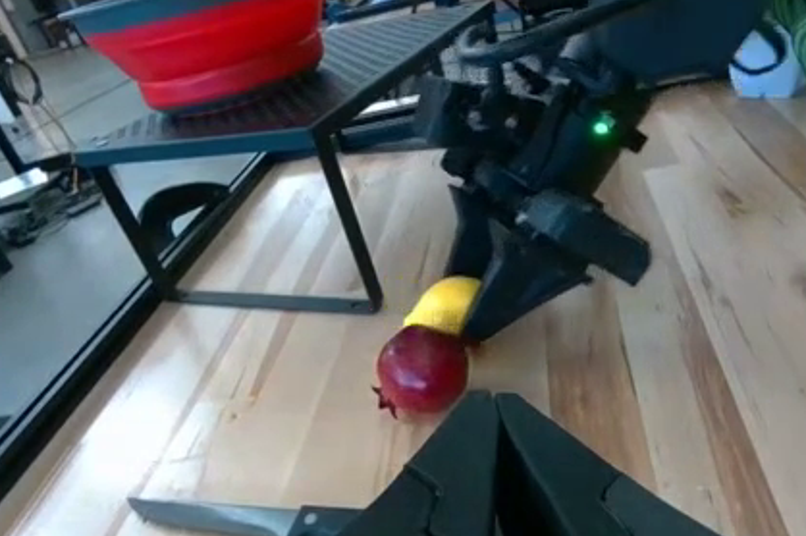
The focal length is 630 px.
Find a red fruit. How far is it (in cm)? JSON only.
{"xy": [423, 359], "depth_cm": 31.8}
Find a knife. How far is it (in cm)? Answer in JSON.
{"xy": [307, 527], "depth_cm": 28.3}
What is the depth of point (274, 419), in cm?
37.0
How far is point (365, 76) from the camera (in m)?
0.432
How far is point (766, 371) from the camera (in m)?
0.309
